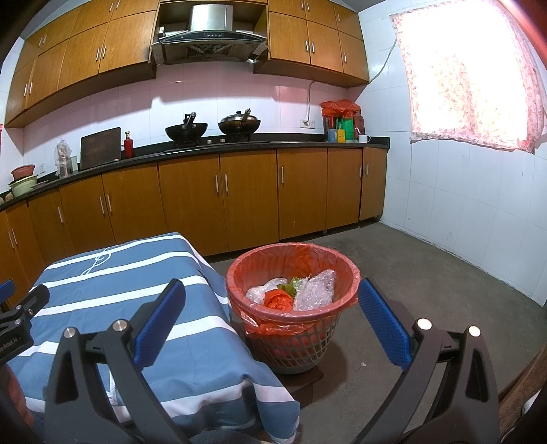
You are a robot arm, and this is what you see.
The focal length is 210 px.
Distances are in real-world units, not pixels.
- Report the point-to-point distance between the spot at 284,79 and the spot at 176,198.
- 1.54 metres
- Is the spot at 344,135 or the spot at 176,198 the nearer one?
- the spot at 176,198
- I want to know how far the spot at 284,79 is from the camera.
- 1.71 metres
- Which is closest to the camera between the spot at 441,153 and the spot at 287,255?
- the spot at 287,255
